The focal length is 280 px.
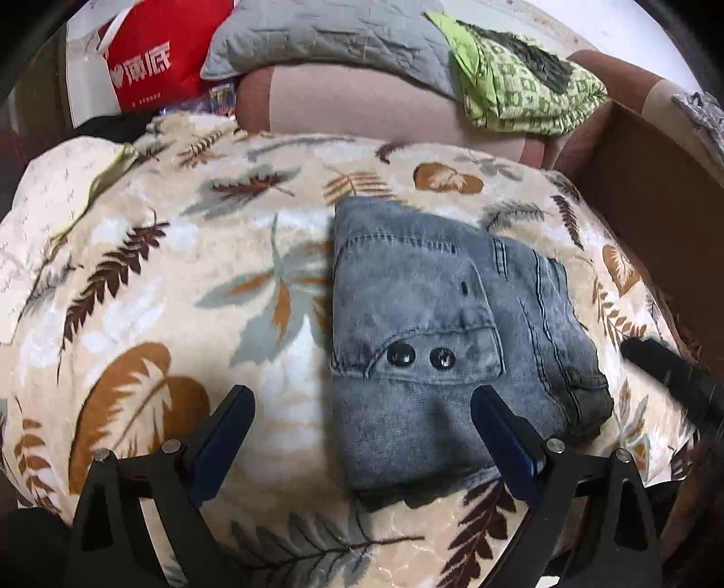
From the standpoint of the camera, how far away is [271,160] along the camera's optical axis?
1.214 feet

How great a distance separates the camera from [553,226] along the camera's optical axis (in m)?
0.370

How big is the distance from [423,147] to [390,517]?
0.604 m

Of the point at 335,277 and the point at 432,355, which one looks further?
the point at 335,277

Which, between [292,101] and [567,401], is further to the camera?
[292,101]

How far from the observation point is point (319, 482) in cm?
13.6

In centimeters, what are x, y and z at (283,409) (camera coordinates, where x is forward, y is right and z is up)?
(16.1, -4.8, -6.1)

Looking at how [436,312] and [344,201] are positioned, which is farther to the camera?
[344,201]

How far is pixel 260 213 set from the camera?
272 millimetres

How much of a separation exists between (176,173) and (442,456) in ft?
1.608

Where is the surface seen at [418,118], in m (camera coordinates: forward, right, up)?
(0.503, 0.129, 0.428)

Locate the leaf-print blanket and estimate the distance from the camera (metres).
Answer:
[190,271], 0.218 metres

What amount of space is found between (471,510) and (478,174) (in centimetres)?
51.9

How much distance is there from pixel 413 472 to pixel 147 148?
0.701 meters

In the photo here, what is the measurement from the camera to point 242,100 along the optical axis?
46.1 centimetres

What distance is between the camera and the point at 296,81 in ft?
1.431

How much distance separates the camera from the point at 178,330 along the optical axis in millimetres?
181

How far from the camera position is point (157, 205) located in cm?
27.3
